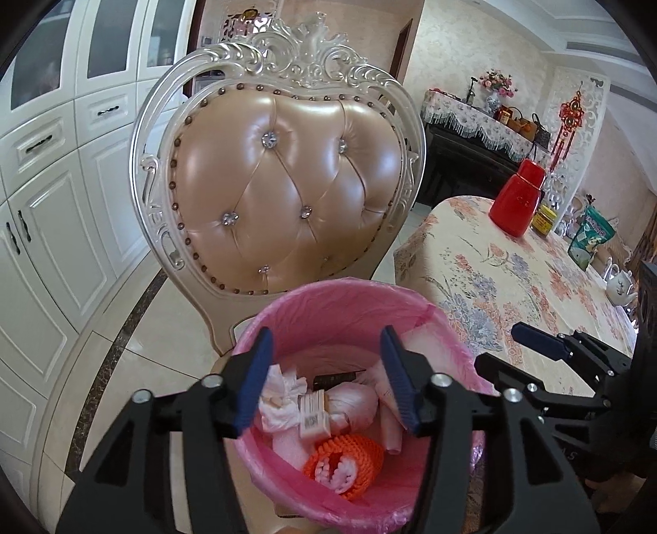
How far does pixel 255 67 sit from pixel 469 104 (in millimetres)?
2682

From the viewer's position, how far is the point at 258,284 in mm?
464

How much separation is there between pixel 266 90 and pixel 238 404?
401mm

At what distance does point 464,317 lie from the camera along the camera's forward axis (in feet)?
1.056

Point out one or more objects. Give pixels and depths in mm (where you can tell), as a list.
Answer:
- green bag [591, 237]
- label [315, 422]: 246 mm
- ornate padded chair [283, 172]: 349 mm
- pink liner [336, 300]: 269 mm
- teapot [619, 284]

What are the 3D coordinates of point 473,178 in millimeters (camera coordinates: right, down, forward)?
(1442, -908, 2088)

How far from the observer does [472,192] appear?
219.6 centimetres

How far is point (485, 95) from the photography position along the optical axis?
5.867 feet

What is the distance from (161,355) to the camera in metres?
0.877

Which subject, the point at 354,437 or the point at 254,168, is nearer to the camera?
the point at 354,437

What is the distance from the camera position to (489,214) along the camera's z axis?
66.6 cm

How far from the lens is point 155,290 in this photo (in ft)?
3.615

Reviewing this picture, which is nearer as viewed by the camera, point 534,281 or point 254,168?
point 254,168

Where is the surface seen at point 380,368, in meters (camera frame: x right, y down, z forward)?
(0.070, 0.131, 0.315)

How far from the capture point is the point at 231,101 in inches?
10.95

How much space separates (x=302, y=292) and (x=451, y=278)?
0.885 feet

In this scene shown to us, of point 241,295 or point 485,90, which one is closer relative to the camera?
point 241,295

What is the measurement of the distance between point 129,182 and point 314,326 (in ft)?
0.991
